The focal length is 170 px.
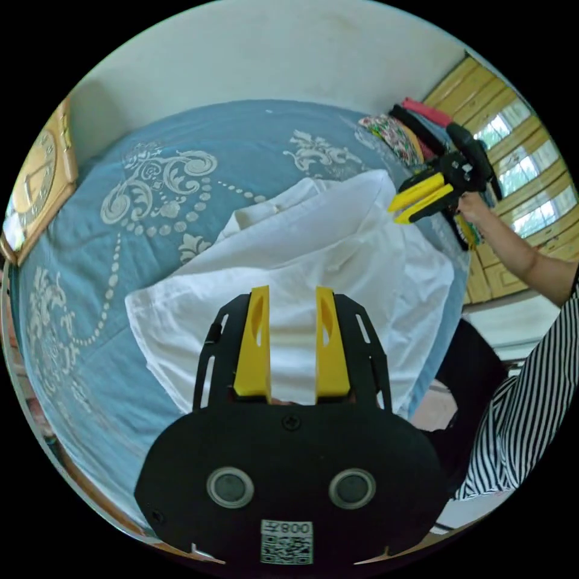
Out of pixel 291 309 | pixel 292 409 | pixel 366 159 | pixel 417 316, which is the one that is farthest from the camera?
pixel 366 159

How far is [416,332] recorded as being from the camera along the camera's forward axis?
0.326 m

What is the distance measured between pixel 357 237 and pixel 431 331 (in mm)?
305

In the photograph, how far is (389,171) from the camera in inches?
19.67

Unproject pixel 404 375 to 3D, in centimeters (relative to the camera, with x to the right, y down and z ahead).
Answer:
(23.8, 17.1, 28.5)

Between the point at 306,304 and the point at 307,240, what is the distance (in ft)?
0.397

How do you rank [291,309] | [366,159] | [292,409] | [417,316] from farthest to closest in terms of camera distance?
1. [366,159]
2. [417,316]
3. [291,309]
4. [292,409]

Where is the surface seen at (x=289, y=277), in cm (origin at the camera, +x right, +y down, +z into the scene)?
(-0.4, -2.7, 27.1)

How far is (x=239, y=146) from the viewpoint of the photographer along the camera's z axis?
31.7cm

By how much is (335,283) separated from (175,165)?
0.441 metres

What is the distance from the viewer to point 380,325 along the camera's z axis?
11.84 inches

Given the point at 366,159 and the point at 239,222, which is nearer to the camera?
the point at 239,222

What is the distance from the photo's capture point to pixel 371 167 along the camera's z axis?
46.1 centimetres

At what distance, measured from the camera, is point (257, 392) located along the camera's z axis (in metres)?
0.061

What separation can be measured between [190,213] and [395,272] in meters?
0.447

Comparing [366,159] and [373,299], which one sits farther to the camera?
[366,159]

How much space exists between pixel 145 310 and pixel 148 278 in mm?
55

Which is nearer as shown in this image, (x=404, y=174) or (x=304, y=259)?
(x=304, y=259)

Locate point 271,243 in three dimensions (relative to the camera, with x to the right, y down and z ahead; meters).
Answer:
(-0.036, -0.086, 0.282)

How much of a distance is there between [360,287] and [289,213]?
0.198 m

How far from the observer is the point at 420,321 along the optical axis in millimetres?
337

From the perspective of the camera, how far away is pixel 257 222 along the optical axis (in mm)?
281

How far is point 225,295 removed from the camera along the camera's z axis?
0.781ft
